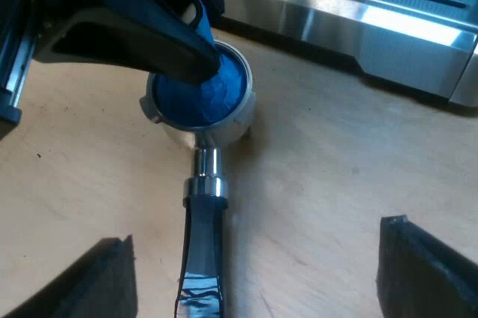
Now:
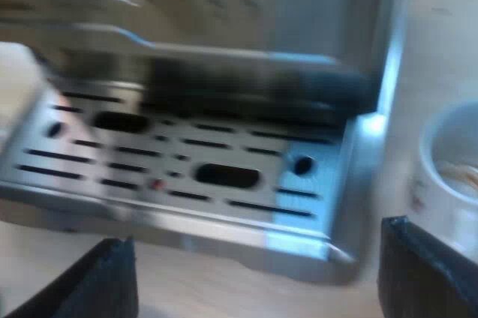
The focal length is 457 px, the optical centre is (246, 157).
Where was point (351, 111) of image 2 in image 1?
out of view
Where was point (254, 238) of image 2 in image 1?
[386, 21]
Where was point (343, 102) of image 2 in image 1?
out of view
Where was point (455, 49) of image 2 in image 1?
out of view
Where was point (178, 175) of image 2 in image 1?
out of view
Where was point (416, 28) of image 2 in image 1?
out of view
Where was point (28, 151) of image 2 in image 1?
out of view
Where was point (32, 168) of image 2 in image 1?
out of view
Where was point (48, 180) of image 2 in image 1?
out of view
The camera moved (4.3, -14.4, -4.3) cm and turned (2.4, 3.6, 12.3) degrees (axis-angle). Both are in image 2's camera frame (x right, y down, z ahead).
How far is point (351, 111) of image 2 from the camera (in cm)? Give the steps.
In image 1: out of view, so can't triangulate
Depth by eye ≈ 36.9 cm
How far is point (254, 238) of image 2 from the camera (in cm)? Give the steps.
In image 1: (386, 21)
Lens distortion: small
With the camera's turn undone = (386, 21) rotated by (-2.4, -3.6, -12.3) degrees = (325, 20)
Shift in y = 20 - 238 = -218 px
Pixels from centre = 20 - 157 = -137 px
Depth = (focal length * move down - pixels from centre * move ahead) / shift = (457 * (-14.4) - (-137) * (-4.3)) / (-218) = (-6580.8 - 589.1) / (-218) = -7169.9 / (-218) = 32.9 cm
